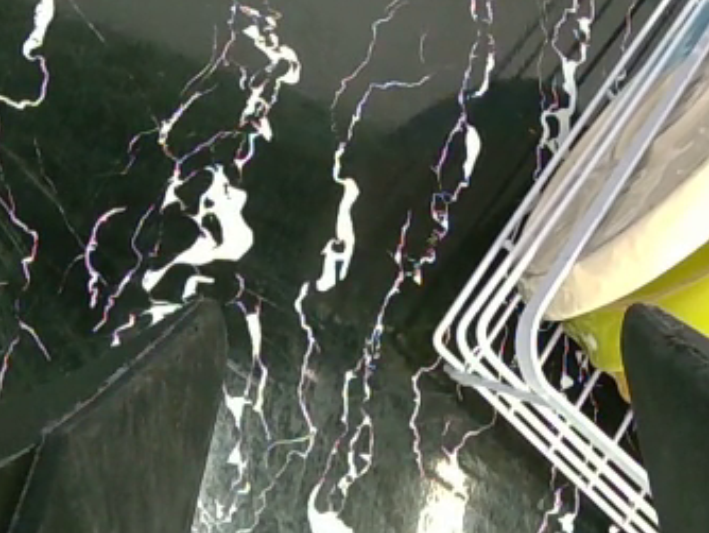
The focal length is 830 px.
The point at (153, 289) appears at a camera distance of 34.0 centimeters.
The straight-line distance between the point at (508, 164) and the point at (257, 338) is 15.5 centimeters.
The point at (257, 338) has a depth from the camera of 35.6 centimeters.
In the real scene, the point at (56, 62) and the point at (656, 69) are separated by 25.1 centimeters, point to point.
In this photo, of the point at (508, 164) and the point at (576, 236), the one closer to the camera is the point at (576, 236).
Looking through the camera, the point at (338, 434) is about 36.7 centimeters away.
